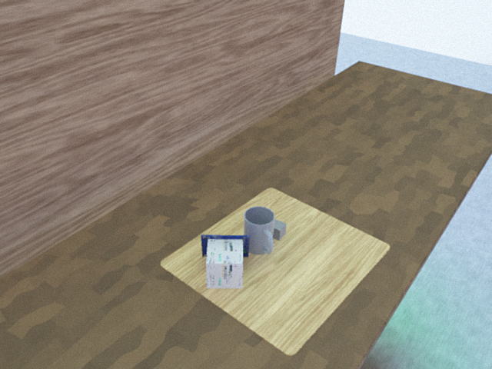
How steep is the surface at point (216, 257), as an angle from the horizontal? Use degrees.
0 degrees

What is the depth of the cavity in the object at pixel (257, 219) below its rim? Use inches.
3 inches

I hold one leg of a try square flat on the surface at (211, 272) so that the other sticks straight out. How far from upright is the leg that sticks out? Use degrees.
90 degrees

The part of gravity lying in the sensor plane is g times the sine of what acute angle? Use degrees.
56 degrees

